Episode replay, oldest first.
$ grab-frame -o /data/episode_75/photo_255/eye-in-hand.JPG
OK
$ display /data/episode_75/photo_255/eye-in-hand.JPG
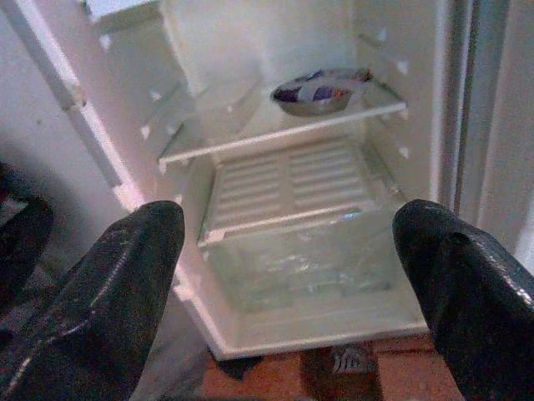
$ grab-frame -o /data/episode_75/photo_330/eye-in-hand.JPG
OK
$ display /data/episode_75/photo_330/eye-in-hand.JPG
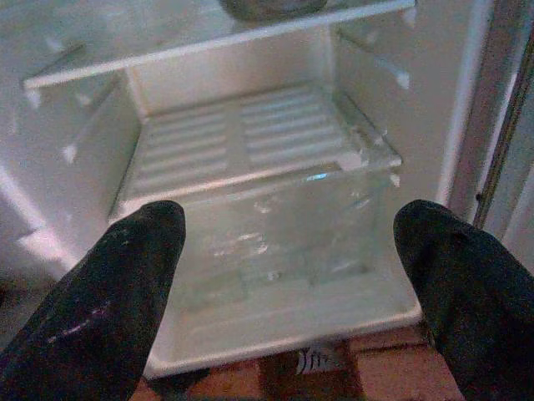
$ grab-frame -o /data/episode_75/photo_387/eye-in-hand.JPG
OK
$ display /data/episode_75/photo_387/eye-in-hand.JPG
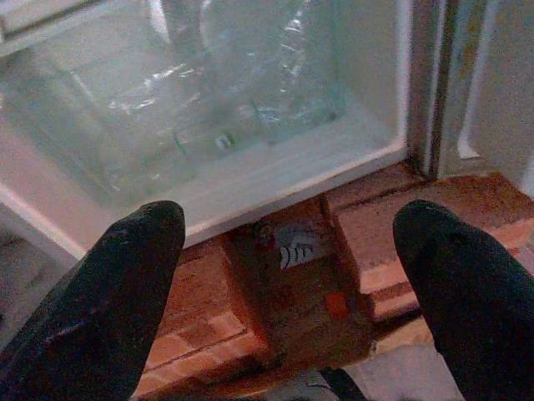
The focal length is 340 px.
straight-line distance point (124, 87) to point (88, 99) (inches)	1.8
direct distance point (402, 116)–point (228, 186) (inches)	8.7
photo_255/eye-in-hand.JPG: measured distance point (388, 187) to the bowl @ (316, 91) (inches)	8.4
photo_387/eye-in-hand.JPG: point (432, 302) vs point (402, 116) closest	point (432, 302)
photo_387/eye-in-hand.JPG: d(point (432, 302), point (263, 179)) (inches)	13.9
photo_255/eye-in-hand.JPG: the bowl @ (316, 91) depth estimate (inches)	19.9
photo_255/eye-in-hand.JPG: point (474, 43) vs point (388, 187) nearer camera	point (474, 43)
